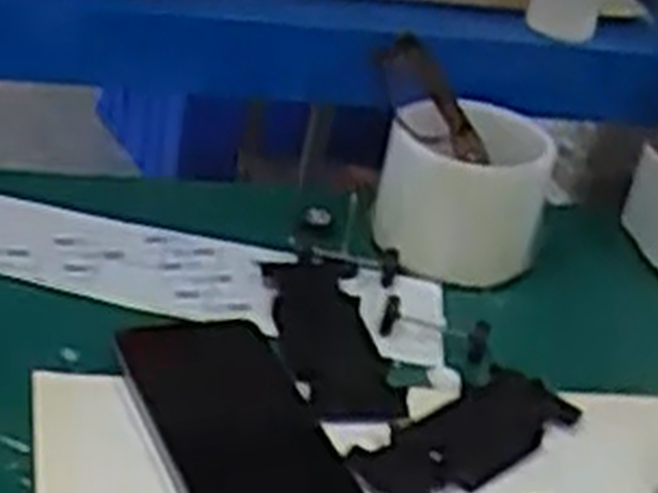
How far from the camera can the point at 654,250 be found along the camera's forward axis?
793mm

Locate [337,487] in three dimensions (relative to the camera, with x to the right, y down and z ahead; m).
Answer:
(0.003, 0.106, 0.610)

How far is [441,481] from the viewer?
1.955 feet

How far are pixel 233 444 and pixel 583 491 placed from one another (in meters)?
0.15

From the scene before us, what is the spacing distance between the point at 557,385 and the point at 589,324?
6.5 centimetres

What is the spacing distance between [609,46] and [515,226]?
0.474 feet

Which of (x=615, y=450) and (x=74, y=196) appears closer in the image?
(x=615, y=450)

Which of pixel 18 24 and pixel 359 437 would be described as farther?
pixel 18 24

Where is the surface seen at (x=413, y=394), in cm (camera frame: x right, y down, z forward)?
(3.9, 6.9, 65.1)

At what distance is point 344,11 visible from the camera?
2.565 ft

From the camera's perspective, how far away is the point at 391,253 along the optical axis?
2.449 ft

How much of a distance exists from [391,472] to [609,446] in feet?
0.37

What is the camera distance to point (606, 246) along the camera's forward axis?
811 millimetres

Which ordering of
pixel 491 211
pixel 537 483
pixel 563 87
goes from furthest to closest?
pixel 563 87 > pixel 491 211 > pixel 537 483

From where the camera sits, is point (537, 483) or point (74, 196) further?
point (74, 196)

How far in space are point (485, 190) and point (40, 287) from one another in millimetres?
239

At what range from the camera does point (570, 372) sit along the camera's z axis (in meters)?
0.69

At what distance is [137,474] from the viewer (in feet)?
1.88

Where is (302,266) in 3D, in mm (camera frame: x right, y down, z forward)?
(-14, 10, 735)

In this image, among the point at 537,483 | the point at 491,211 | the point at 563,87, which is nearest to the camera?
the point at 537,483

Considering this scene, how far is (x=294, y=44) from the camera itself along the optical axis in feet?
2.57

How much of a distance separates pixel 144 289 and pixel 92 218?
6.9cm

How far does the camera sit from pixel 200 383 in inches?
25.16
